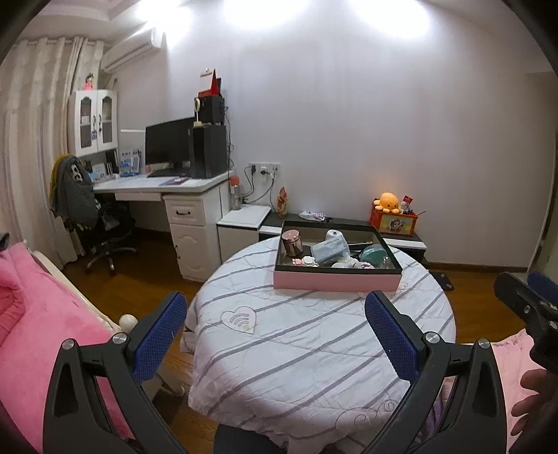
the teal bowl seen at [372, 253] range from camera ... 48.6 centimetres
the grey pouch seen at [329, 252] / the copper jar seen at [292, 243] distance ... 9.4 centimetres
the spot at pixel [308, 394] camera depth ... 23.0 centimetres
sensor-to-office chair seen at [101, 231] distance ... 140.1 centimetres
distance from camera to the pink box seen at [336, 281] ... 42.5 centimetres
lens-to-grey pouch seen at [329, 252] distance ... 50.2 centimetres
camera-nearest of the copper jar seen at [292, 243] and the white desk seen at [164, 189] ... the copper jar
